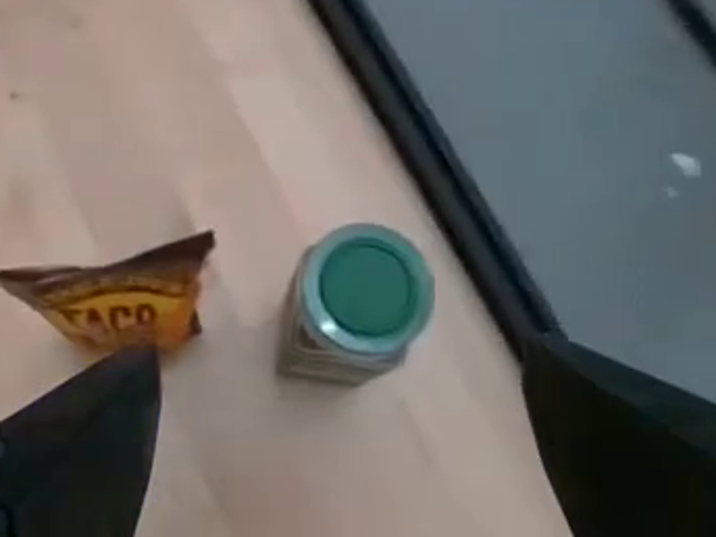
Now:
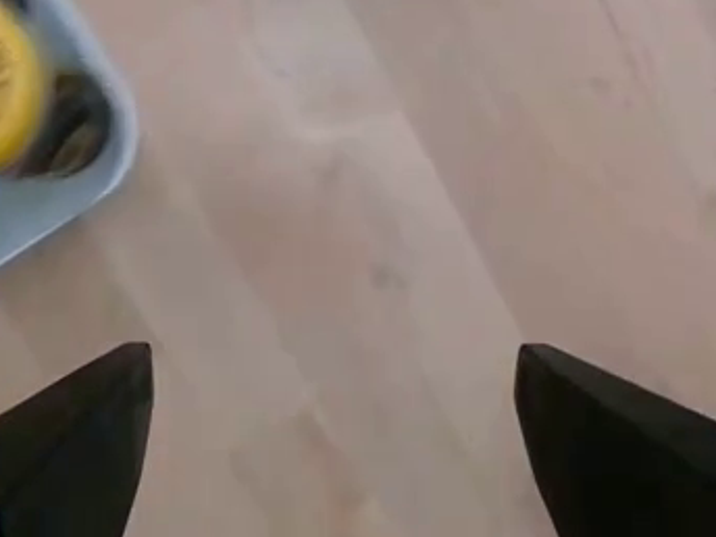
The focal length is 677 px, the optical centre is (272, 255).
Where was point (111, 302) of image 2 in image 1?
out of view
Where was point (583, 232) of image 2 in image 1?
out of view
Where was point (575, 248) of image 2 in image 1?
out of view
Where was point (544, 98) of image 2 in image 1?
out of view
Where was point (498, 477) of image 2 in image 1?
out of view
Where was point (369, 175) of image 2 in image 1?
out of view
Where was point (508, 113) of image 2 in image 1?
out of view
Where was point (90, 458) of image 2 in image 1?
on the gripper
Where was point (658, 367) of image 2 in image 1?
out of view
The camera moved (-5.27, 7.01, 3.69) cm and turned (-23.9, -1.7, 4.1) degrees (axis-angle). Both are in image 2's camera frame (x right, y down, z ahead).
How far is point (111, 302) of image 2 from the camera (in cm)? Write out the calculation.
Same point in image 1: out of view, so can't triangulate
Depth by eye ≈ 28.7 cm
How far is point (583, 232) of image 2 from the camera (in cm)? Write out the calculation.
Same point in image 1: out of view, so can't triangulate
Depth by eye ≈ 29.4 cm
